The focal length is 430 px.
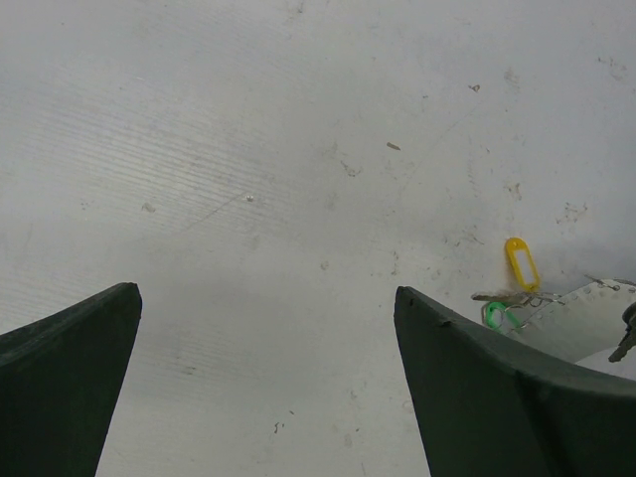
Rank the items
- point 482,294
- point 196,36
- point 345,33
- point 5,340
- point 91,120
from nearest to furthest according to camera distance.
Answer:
point 5,340 < point 91,120 < point 196,36 < point 345,33 < point 482,294

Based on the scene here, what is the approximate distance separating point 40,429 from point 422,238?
12.46 inches

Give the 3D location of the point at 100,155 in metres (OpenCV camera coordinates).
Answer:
(-0.146, -0.056, 0.276)

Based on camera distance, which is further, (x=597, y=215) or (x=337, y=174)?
(x=597, y=215)

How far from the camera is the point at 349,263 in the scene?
34.2 cm

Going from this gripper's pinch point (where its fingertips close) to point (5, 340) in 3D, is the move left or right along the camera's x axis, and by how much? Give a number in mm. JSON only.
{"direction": "left", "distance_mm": 49}

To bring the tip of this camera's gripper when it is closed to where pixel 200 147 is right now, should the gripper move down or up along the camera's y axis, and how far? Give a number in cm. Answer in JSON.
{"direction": "up", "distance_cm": 8.3}

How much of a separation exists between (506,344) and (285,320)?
0.241 meters

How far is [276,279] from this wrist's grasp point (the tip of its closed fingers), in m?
0.175

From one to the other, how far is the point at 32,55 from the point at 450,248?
340mm

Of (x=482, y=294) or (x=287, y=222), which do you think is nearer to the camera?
(x=287, y=222)

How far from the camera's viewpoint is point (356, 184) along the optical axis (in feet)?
1.119

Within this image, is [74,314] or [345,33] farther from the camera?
[345,33]

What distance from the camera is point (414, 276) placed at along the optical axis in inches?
14.27

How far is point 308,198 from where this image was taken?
32.8 cm

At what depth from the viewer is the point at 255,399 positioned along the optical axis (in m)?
0.321

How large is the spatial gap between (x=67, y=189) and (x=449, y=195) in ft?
0.961

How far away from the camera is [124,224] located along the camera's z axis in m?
0.283

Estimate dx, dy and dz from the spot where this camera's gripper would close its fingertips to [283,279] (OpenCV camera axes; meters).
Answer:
(-0.008, 0.012, 0.176)

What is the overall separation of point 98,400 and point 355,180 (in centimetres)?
26.1

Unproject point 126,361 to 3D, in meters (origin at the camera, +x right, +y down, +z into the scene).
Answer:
(-0.061, 0.039, 0.132)

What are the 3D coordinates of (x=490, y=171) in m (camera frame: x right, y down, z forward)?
(0.147, -0.058, 0.383)

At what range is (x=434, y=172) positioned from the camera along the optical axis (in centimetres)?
36.5

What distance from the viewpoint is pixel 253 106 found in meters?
0.311

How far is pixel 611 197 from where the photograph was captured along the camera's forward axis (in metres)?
0.432

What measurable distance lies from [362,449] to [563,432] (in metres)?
0.326

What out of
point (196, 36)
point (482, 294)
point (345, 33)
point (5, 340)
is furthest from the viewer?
point (482, 294)
